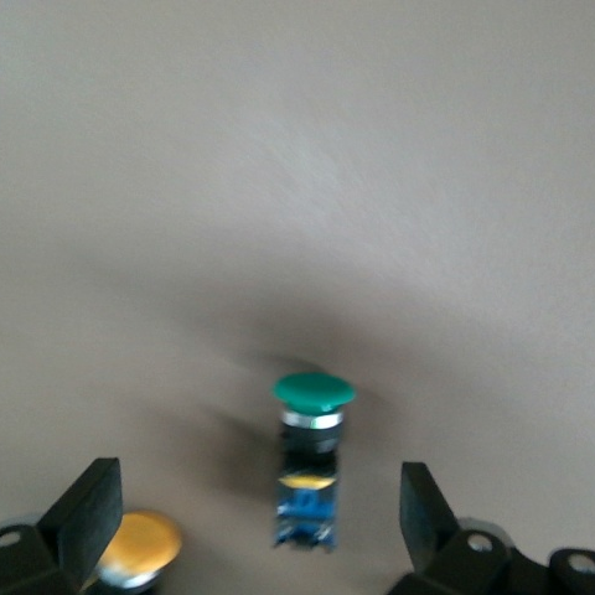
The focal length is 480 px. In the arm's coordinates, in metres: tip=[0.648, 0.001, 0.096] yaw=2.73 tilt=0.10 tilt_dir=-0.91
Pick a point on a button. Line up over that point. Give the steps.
Button: at (314, 394)
Spot straight below the gripper: (284, 413)
Gap right in the image ≈ 0.014 m
Gap up in the image ≈ 0.010 m
Image right, in the arm's axes = (cos(yaw), sin(yaw)) = (cos(2.73), sin(2.73)) = (-0.916, 0.400)
Image up, in the arm's axes = (-sin(yaw), cos(yaw)) = (-0.400, -0.916)
Move = gap right × image right + gap up × image up = 0.014 × (-0.916, 0.400) + 0.010 × (-0.400, -0.916) = (-0.017, -0.004) m
Target = tip + move = (0.648, 0.001) + (-0.017, -0.004) = (0.631, -0.003) m
Length of the move = √((-0.017)² + (-0.004)²) = 0.017 m
Already lined up (within 0.02 m)? 0.017 < 0.02, so yes
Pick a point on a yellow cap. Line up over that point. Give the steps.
Yellow cap: at (139, 546)
Spot straight below the gripper: (284, 413)
Gap right in the image ≈ -0.076 m
Gap up in the image ≈ -0.071 m
Image right, in the arm's axes = (cos(yaw), sin(yaw)) = (cos(2.73), sin(2.73)) = (-0.916, 0.400)
Image up, in the arm's axes = (-sin(yaw), cos(yaw)) = (-0.400, -0.916)
Move = gap right × image right + gap up × image up = -0.076 × (-0.916, 0.400) + (-0.071) × (-0.400, -0.916) = (0.098, 0.035) m
Target = tip + move = (0.648, 0.001) + (0.098, 0.035) = (0.746, 0.036) m
Length of the move = √(0.098² + 0.035²) = 0.104 m
Already lined up (within 0.02 m)? 0.104 ≥ 0.02, so no
